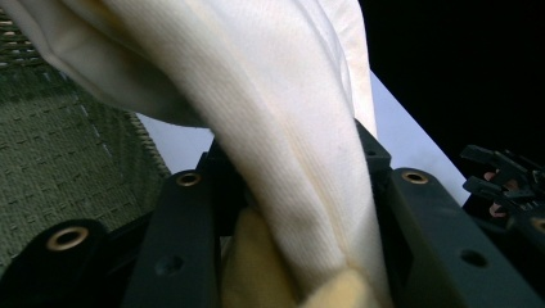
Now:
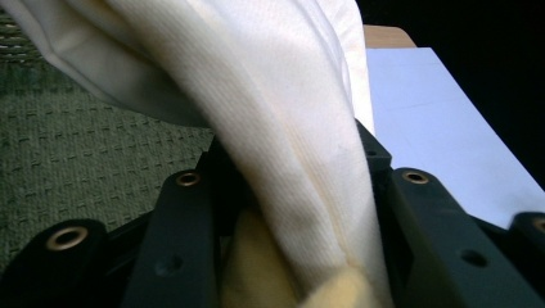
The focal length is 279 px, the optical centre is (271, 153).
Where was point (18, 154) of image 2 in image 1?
out of view
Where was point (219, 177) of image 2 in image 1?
on the gripper
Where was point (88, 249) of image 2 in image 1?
on the gripper
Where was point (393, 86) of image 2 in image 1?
hidden
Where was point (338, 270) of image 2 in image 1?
moved
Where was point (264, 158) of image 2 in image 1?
moved
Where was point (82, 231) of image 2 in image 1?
on the gripper
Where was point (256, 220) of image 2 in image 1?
on the gripper
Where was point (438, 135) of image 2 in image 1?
hidden
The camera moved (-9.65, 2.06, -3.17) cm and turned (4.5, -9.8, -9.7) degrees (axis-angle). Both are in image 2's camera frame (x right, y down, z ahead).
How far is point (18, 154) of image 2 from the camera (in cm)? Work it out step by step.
In image 1: out of view, so can't triangulate
Estimated depth ≈ 24.3 cm
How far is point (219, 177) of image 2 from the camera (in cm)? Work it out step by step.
In image 1: it moves with the camera, so can't triangulate
Estimated depth ≈ 8.8 cm
